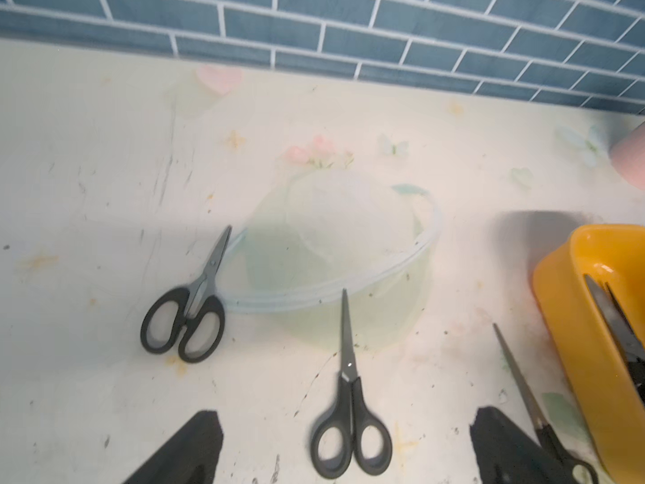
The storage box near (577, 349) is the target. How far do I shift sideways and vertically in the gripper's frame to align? right: 220 mm, down: 128 mm
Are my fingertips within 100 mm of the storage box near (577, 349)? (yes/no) no
